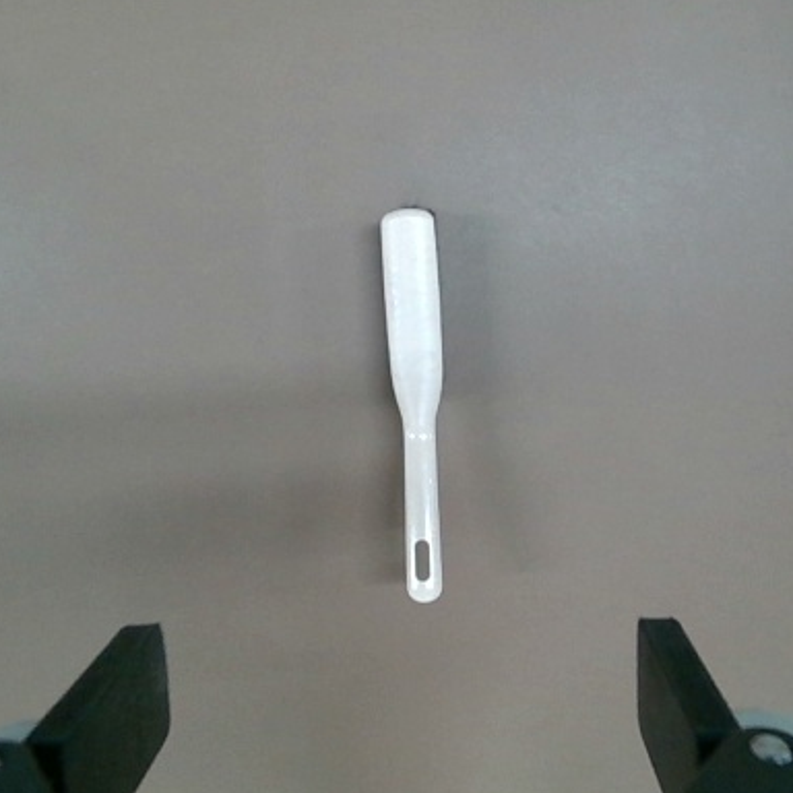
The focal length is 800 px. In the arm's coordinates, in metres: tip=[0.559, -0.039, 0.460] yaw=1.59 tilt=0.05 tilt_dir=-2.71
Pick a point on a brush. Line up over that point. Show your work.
Brush: at (416, 401)
Spot straight below the gripper: (447, 377)
Offset right in the picture ≈ -0.021 m
Offset up in the picture ≈ -0.012 m
Picture right, in the arm's axes = (cos(yaw), sin(yaw)) = (cos(1.59), sin(1.59)) = (-0.019, 1.000)
Picture up, in the arm's axes = (-sin(yaw), cos(yaw)) = (-1.000, -0.019)
Move = offset right · picture right + offset up · picture up = -0.021 · (-0.019, 1.000) + (-0.012) · (-1.000, -0.019) = (0.012, -0.021) m
Goal = tip + move = (0.559, -0.039) + (0.012, -0.021) = (0.571, -0.060) m
Length of the move = √(0.012² + (-0.021)²) = 0.024 m
Already lined up (within 0.02 m)? 0.024 ≥ 0.02, so no
